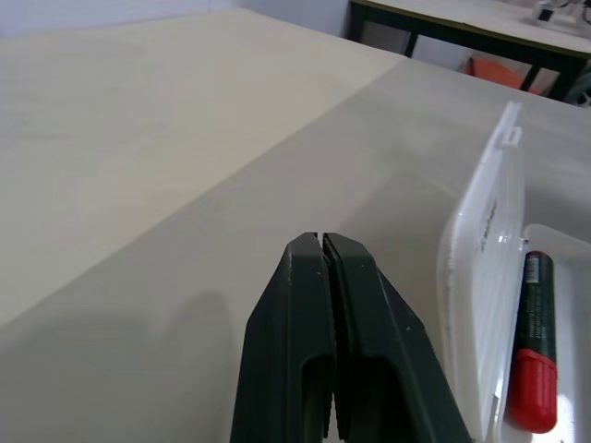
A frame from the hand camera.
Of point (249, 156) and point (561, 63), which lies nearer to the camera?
point (249, 156)
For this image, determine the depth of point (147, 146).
257mm
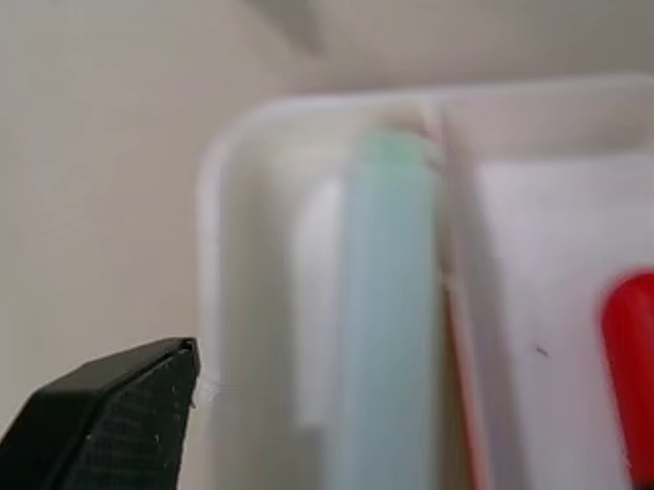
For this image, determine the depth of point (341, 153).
137mm
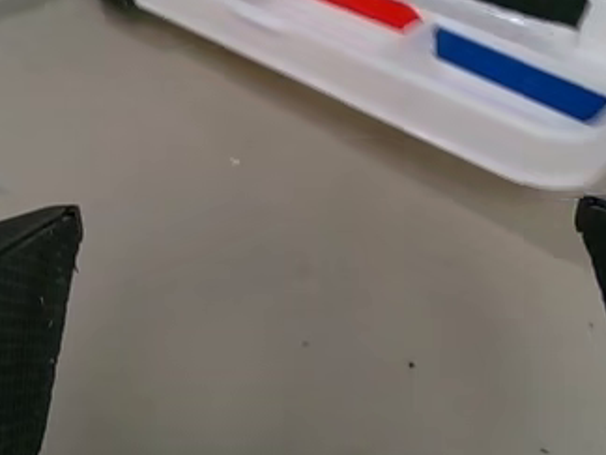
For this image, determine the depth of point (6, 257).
76mm
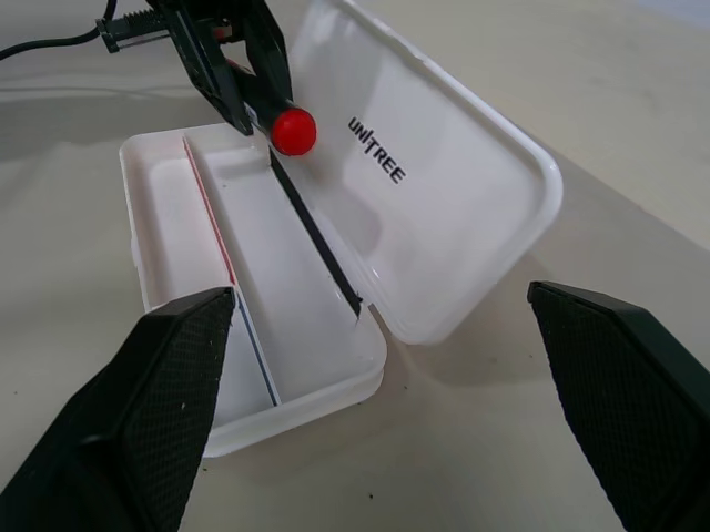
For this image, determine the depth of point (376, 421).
174mm
